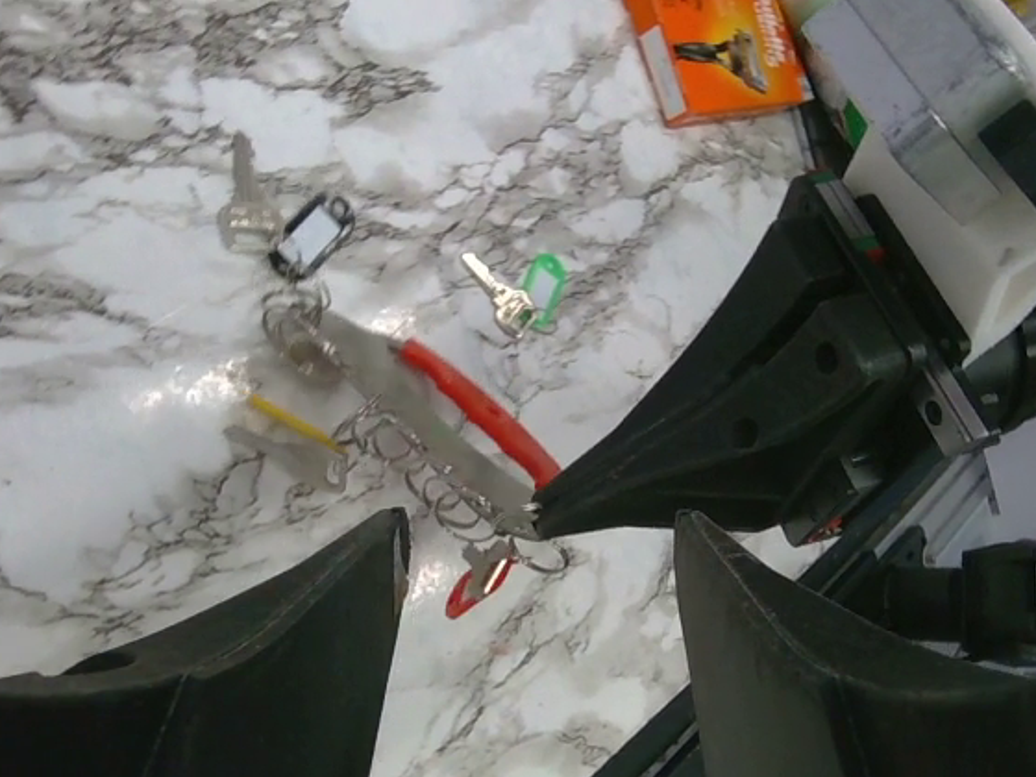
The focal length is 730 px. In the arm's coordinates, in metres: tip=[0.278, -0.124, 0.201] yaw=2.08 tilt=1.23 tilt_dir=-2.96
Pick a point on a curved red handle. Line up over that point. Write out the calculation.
Curved red handle: pixel (480, 409)
Spot straight below the gripper: (239, 562)
Error right in the picture: about 0.086 m
Error up in the picture: about 0.070 m
Picture right, in the arm's axes = (cos(yaw), sin(yaw)) = (cos(2.08), sin(2.08)) = (-0.487, 0.873)
Picture up, in the arm's axes = (-sin(yaw), cos(yaw)) = (-0.873, -0.487)
Move = error right * picture right + error up * picture up = 0.086 * (-0.487, 0.873) + 0.070 * (-0.873, -0.487) = (-0.103, 0.041) m
Target = tip + move = (0.278, -0.124) + (-0.103, 0.041) = (0.175, -0.083) m
Length of the move = sqrt((-0.103)^2 + 0.041^2) = 0.111 m
Lined up before the move (within 0.02 m)? 0.111 >= 0.02, so no
